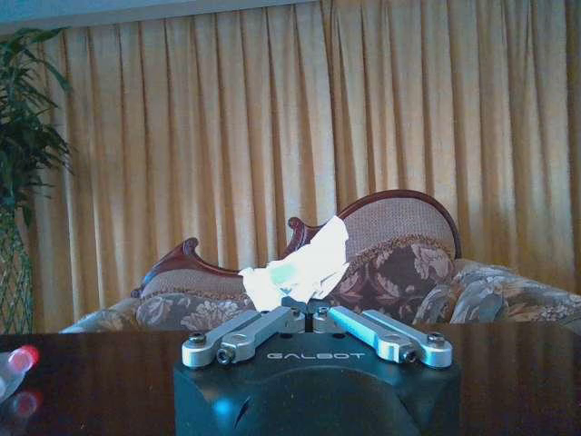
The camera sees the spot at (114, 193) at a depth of 2.45 metres.
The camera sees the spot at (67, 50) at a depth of 2.45 metres.
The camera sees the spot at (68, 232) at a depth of 2.47 metres.
